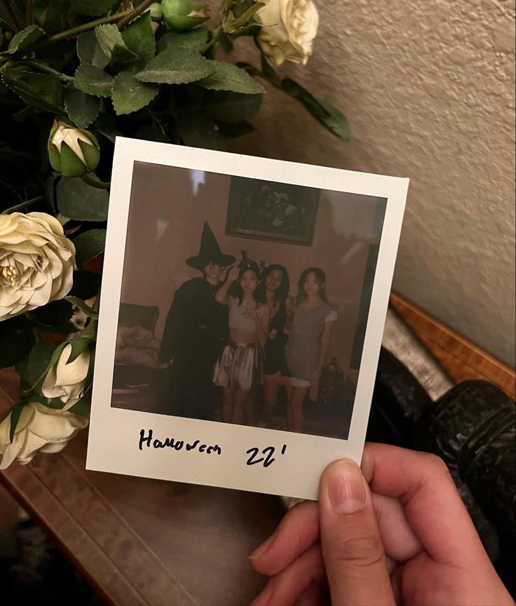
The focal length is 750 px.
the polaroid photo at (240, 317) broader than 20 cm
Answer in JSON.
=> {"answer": false}
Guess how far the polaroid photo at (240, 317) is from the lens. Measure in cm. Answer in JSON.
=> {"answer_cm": 24.3}
